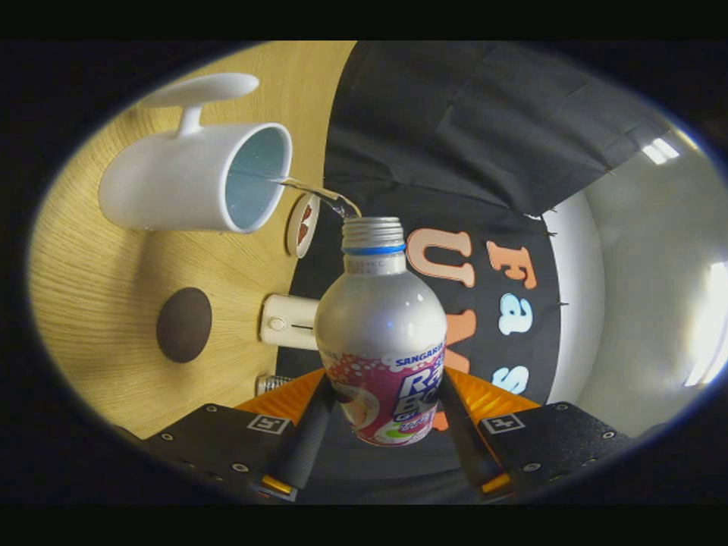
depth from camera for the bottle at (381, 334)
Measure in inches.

3.7 inches.

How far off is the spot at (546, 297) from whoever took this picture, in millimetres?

1007 millimetres.

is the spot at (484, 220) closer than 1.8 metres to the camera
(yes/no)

Yes.

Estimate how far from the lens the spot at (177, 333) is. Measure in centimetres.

20.9 centimetres.

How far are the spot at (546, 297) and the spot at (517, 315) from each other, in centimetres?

25.0 centimetres.

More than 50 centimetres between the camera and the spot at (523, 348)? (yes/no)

Yes.

